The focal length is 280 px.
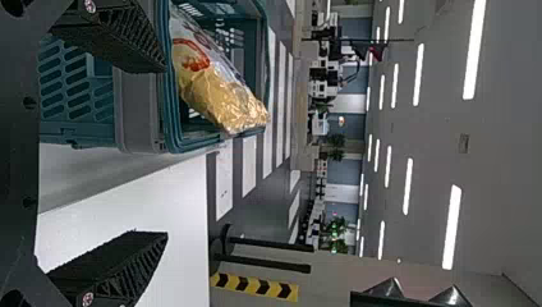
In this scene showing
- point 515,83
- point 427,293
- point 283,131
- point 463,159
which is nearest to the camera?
point 427,293

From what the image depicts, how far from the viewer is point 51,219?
11.11 inches

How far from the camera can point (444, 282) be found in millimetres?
2515

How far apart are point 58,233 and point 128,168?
0.112 metres

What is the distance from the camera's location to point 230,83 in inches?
13.16

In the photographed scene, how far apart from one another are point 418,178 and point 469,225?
7.051 ft

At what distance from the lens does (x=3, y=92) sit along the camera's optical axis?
0.376 ft

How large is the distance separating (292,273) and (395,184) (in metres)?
5.530

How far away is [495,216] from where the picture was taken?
9.265 ft

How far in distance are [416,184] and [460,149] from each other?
2.088m

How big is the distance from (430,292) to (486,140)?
6.061 ft

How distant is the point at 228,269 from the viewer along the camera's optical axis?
2591 millimetres

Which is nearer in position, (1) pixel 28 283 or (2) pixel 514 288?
(1) pixel 28 283

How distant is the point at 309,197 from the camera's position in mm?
12852

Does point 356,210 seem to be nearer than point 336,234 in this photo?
No

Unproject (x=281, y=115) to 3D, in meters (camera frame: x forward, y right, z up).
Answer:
(5.282, 0.204, 0.694)

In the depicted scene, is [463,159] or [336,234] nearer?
[463,159]

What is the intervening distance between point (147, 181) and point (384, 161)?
30.669 ft

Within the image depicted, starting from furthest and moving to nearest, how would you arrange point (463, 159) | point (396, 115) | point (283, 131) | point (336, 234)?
point (336, 234)
point (396, 115)
point (283, 131)
point (463, 159)

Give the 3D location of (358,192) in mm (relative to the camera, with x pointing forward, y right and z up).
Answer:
(13358, 4213, -1944)

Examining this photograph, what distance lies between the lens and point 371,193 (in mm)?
10791

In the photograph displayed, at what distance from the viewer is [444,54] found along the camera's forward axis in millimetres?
4491

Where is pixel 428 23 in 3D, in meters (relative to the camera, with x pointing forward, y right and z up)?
(5.334, 3.062, 2.500)
